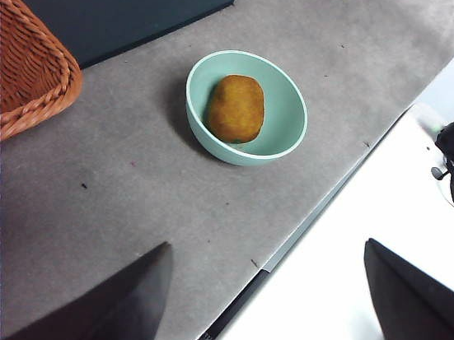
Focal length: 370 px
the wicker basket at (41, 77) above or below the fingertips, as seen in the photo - Above
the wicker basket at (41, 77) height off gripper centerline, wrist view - Up: 3.0 centimeters
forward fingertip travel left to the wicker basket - 18.9 centimeters
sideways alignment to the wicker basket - Left: 17.7 centimeters
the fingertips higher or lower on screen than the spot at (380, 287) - Higher
